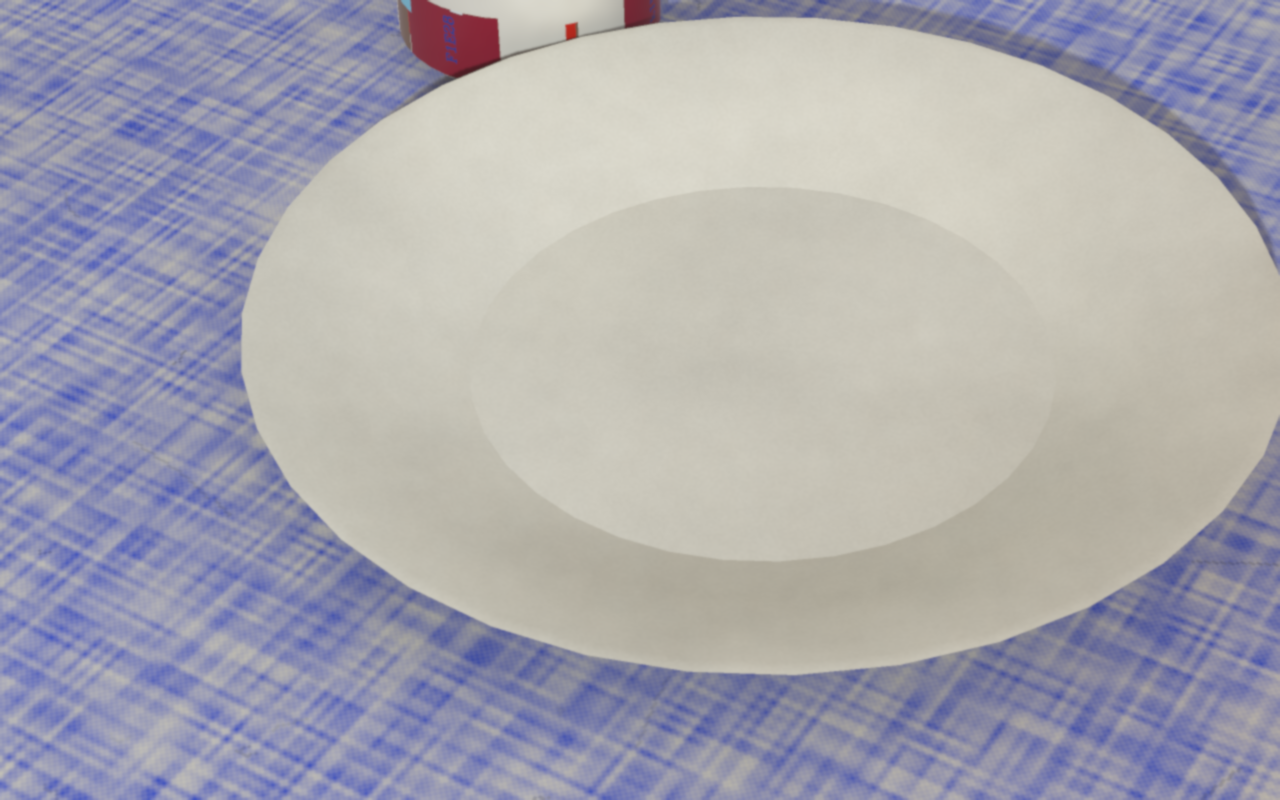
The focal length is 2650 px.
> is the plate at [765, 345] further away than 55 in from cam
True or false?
false
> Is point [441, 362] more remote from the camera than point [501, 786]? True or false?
true
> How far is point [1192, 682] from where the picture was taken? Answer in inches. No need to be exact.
20
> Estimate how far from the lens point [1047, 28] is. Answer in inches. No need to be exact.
27
